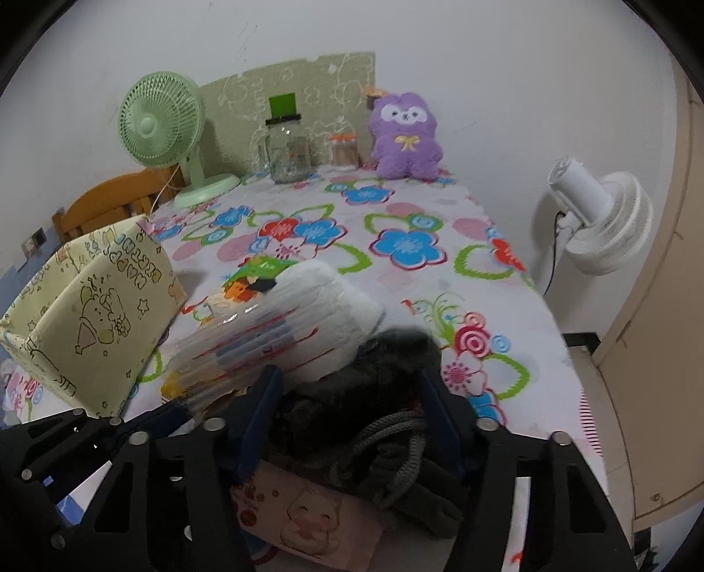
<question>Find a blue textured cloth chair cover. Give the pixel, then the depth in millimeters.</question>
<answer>I can't spot any blue textured cloth chair cover.</answer>
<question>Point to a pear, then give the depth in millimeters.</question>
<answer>No pear in view, so I can't say.</answer>
